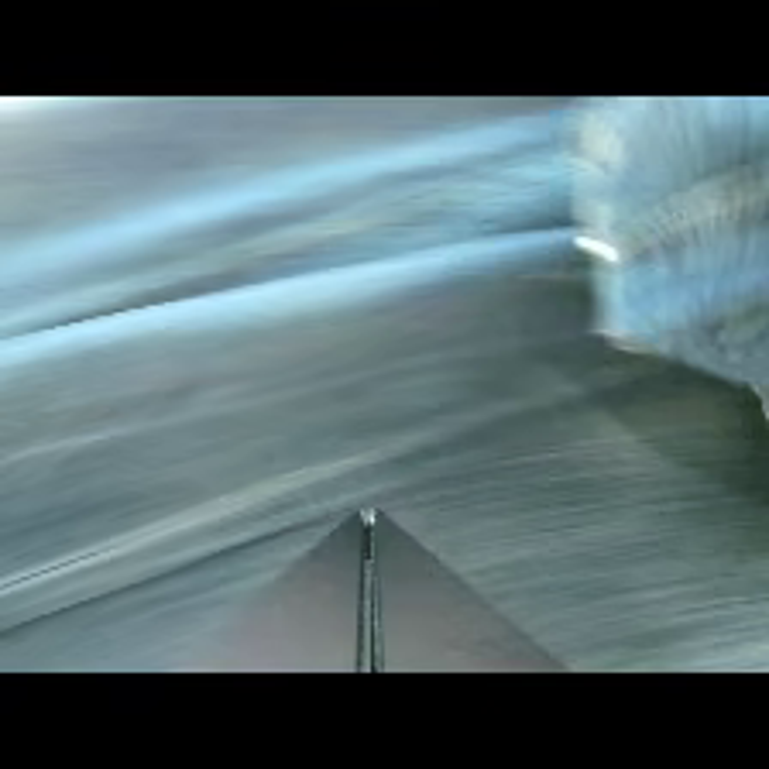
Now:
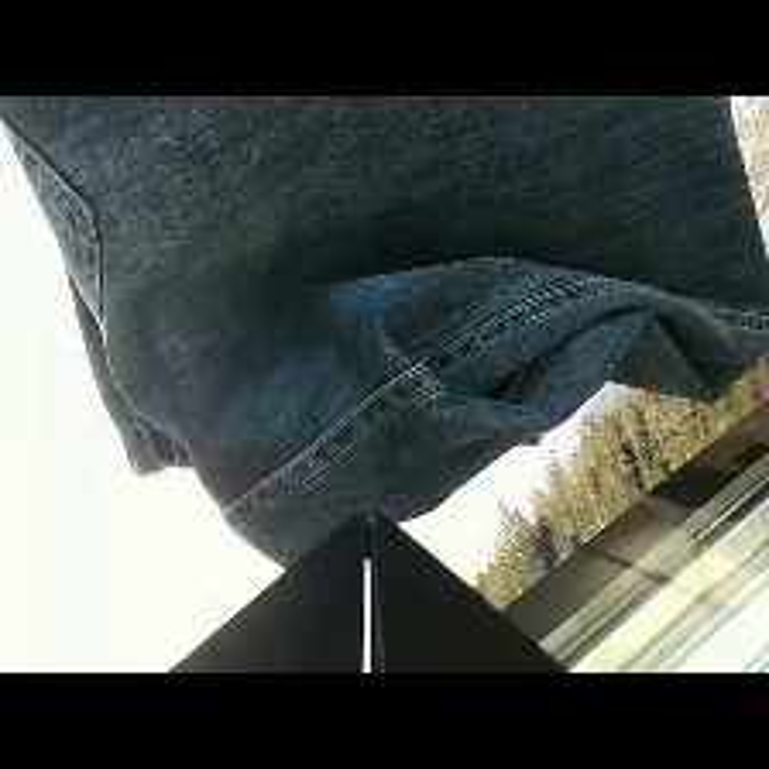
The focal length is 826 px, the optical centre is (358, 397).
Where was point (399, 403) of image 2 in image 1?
out of view
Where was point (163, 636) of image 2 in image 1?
out of view
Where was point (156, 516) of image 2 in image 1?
out of view
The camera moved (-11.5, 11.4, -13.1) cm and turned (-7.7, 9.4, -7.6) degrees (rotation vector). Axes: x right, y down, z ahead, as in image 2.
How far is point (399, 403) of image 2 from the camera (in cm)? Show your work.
Same point in image 1: out of view, so can't triangulate
Depth ≈ 28.8 cm
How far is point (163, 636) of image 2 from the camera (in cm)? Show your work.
Same point in image 1: out of view, so can't triangulate
Depth ≈ 38.8 cm
